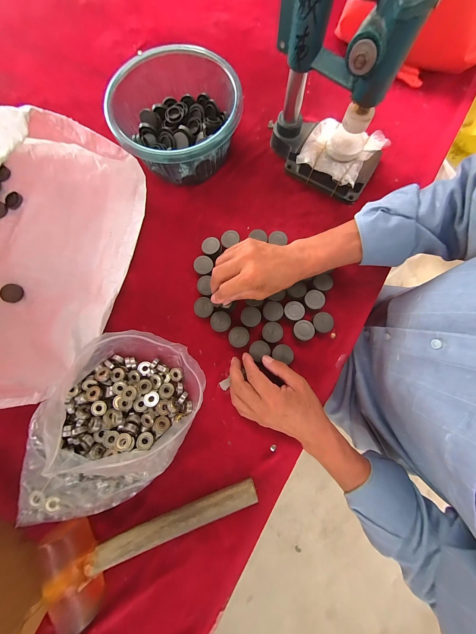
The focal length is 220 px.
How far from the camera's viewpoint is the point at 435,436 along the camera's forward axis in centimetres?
21.1

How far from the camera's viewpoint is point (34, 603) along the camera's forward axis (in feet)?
0.858

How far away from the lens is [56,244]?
398 mm

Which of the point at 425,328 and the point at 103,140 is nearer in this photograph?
the point at 425,328

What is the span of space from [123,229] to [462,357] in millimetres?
506

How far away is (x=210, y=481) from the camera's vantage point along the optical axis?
326 mm

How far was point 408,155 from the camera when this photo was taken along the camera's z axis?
41.3 centimetres

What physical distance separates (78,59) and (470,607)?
1.014 m

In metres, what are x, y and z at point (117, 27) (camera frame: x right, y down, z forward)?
(-0.271, -0.654, 0.486)

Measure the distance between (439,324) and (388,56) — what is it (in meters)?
0.308

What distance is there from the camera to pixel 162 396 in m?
0.324

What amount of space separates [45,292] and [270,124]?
508mm

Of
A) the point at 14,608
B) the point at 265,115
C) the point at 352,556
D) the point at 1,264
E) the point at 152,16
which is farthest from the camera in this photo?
the point at 352,556

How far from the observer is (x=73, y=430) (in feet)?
0.992

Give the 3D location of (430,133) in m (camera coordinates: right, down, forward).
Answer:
(0.378, -0.360, 0.423)

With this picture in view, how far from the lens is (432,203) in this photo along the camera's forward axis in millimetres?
267

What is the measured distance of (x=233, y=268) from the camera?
11.02 inches

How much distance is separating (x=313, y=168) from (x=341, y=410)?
46.0 centimetres

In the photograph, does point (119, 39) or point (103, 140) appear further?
point (119, 39)

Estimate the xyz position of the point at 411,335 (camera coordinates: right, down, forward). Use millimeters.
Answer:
(229, 24, 284)

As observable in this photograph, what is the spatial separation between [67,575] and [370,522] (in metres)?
0.380

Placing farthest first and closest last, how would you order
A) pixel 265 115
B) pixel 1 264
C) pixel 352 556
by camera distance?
pixel 352 556 → pixel 265 115 → pixel 1 264
